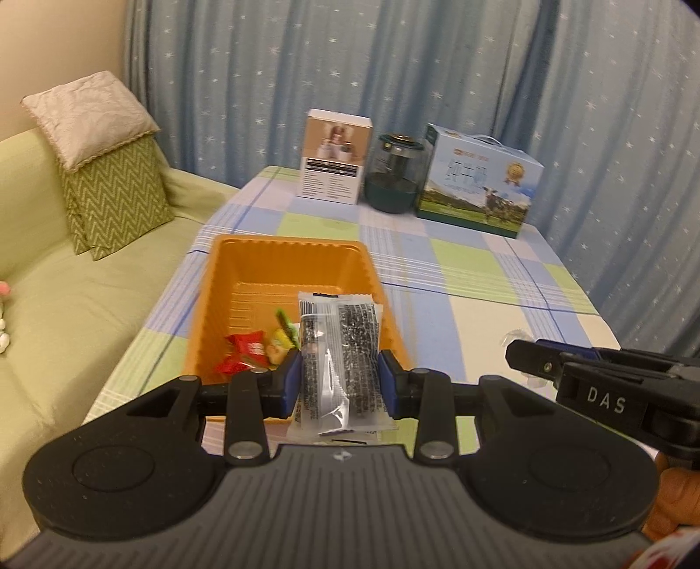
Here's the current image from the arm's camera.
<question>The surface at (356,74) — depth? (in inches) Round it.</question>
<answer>33</answer>
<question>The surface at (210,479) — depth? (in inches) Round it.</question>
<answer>2</answer>
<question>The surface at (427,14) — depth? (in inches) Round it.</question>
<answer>27</answer>
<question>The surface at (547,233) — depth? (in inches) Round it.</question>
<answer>35</answer>
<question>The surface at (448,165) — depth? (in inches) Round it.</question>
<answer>26</answer>
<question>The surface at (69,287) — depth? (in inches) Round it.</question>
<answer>30</answer>
